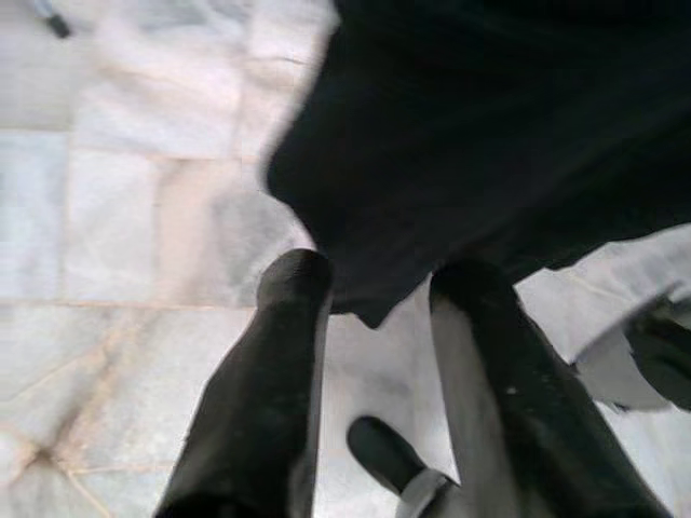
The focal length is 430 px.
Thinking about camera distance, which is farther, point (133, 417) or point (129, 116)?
point (129, 116)

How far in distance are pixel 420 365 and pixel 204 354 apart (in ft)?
1.078

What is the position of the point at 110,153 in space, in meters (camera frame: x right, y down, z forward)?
(-0.392, -0.179, 0.712)

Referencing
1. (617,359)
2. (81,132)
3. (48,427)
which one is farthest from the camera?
(81,132)

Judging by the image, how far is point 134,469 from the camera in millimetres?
609

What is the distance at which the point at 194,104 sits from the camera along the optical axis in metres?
0.746

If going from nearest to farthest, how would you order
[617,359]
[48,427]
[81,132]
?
[617,359]
[48,427]
[81,132]

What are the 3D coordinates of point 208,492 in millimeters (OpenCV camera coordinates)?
(-20, 34, 64)

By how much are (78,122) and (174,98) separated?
6.43 inches

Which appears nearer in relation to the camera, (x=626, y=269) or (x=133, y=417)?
(x=133, y=417)

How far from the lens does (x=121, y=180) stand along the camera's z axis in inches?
27.63

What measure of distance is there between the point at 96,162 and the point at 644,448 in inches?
39.29

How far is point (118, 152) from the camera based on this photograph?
0.713 meters

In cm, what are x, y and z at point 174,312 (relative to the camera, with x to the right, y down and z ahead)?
(-26.5, 7.7, 66.1)

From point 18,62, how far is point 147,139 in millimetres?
291

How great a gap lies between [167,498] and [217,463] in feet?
0.051

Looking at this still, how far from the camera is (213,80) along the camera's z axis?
760mm

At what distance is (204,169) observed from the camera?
2.352 ft

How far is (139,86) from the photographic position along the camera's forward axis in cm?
74.9

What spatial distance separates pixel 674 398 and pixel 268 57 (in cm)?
76.2

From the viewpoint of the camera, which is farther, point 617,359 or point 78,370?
point 78,370

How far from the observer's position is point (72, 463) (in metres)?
0.603

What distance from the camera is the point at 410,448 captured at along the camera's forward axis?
0.639 m
